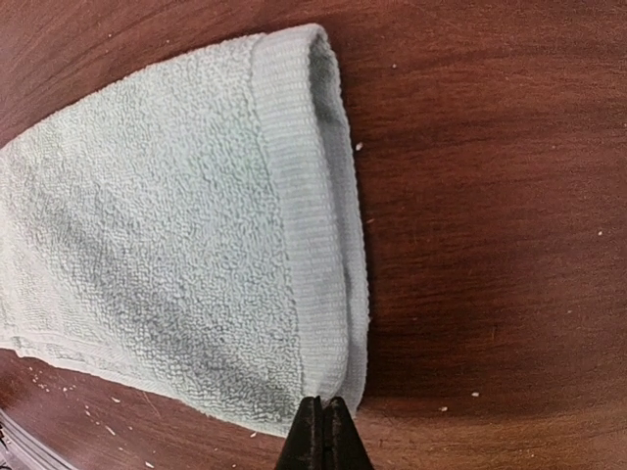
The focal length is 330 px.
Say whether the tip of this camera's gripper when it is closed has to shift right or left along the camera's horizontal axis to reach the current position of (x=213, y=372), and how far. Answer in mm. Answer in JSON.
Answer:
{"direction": "left", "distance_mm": 40}

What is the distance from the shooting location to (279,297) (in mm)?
97

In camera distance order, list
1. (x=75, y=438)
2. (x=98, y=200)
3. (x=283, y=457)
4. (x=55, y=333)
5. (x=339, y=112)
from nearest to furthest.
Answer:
(x=283, y=457)
(x=339, y=112)
(x=98, y=200)
(x=55, y=333)
(x=75, y=438)

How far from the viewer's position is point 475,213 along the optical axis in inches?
3.20

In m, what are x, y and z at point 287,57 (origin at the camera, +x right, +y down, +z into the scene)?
(-0.008, -0.045, 0.076)

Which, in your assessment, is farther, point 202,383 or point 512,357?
point 202,383

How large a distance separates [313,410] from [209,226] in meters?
0.06

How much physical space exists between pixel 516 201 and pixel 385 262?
0.132 ft

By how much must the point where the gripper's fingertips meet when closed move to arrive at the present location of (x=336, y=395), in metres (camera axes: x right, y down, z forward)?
(0.004, -0.005, 0.002)

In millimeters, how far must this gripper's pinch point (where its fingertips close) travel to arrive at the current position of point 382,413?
23

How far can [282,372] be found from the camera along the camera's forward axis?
103 millimetres

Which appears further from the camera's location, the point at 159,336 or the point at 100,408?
the point at 100,408

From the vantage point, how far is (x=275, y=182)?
3.47 inches

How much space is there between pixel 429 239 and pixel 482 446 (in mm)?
82

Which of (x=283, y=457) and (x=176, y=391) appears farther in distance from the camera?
(x=176, y=391)

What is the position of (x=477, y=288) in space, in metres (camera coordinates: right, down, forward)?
(0.044, 0.015, 0.085)

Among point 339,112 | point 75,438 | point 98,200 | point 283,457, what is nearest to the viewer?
point 283,457

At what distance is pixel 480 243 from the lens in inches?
3.24

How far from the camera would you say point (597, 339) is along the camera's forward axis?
76 mm

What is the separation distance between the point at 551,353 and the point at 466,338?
0.03 m

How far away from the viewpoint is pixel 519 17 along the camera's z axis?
66mm

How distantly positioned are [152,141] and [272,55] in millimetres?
49

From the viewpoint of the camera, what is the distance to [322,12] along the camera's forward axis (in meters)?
0.08

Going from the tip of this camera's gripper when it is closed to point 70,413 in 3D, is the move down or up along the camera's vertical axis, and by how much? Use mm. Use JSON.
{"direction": "down", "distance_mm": 80}

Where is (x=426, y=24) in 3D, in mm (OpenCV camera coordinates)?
(29, -56, 74)

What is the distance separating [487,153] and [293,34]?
59 millimetres

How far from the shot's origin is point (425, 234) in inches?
3.38
